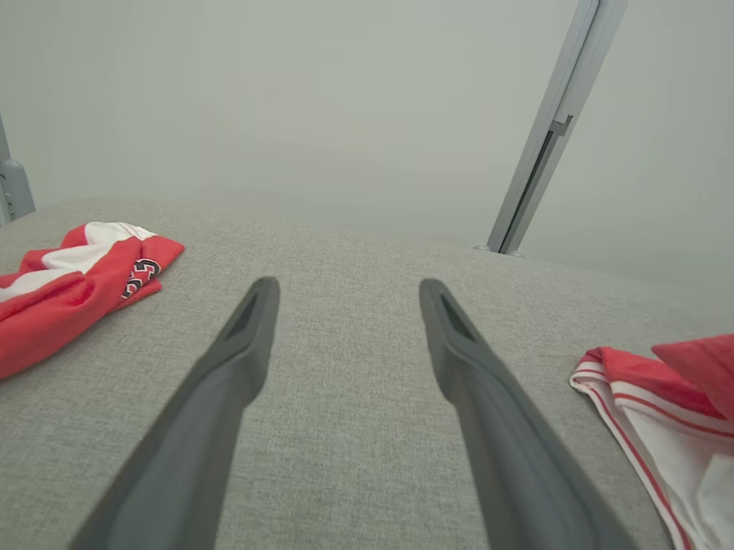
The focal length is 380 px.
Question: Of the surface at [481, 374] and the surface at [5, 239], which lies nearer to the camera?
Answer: surface at [481, 374]

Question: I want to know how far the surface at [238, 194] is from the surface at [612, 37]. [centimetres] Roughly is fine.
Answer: 69

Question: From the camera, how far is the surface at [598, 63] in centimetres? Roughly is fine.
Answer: 57

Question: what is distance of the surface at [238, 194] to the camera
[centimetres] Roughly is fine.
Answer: 73

